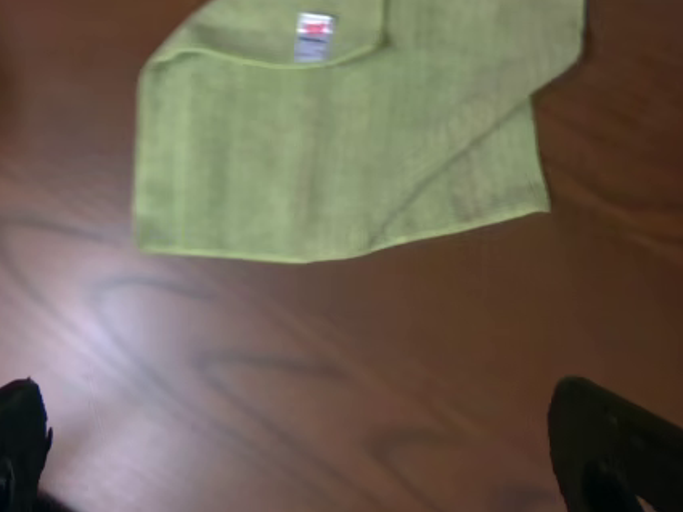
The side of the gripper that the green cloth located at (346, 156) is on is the right.
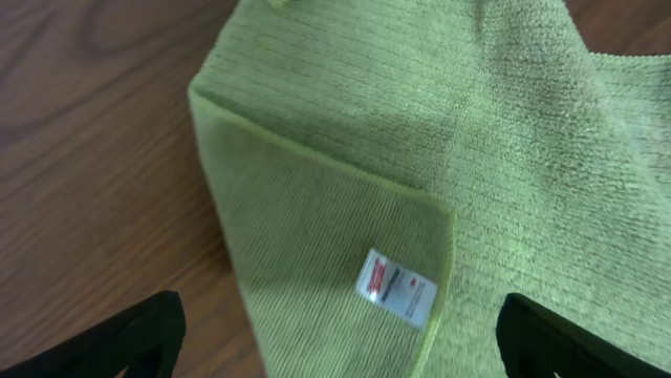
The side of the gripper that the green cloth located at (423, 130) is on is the right.
